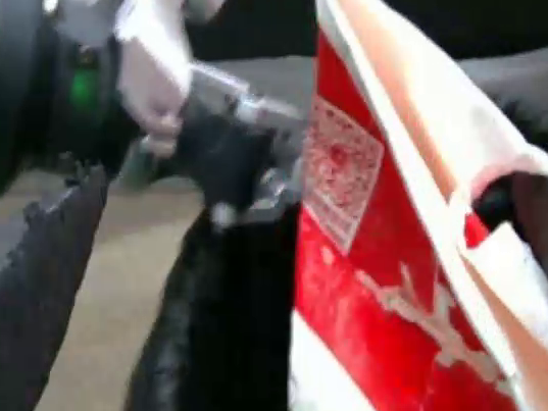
Which is nearer to the camera, would you say: the spot at pixel (493, 16) or the spot at pixel (19, 131)?
[1] the spot at pixel (493, 16)
[2] the spot at pixel (19, 131)
-> [2] the spot at pixel (19, 131)
Find the depth of the spot at pixel (12, 136).
[1] 38mm
[2] 148mm
[3] 75mm
[4] 19mm
-> [2] 148mm
The spot at pixel (116, 124) is how far from the camera?
[1] 273mm
[2] 103mm
[3] 167mm
[4] 445mm
-> [3] 167mm
The spot at pixel (116, 124) to the spot at pixel (93, 111), how far (millimeters)?
-> 9mm
Estimate the true distance between the spot at pixel (103, 124) and the spot at pixel (12, 136).
[1] 87mm
[2] 28mm
[3] 49mm
[4] 15mm
-> [2] 28mm
